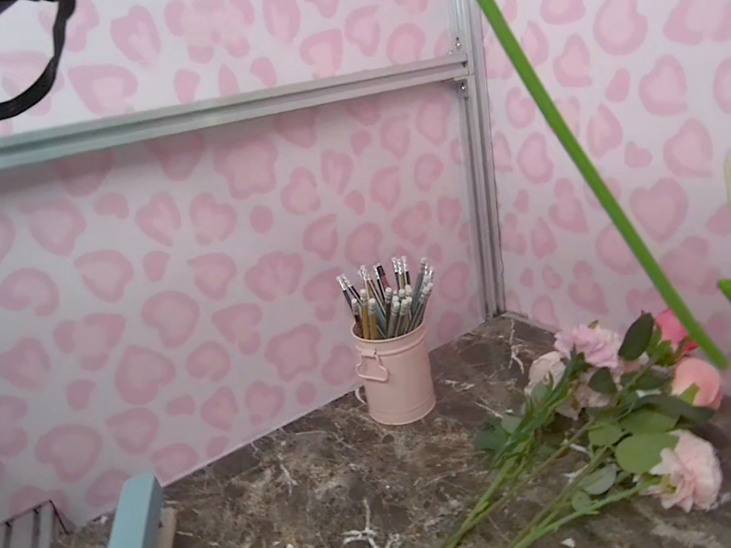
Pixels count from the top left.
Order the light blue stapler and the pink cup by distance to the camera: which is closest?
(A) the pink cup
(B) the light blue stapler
(B) the light blue stapler
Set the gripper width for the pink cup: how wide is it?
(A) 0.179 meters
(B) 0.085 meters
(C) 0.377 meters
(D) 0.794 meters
(B) 0.085 meters
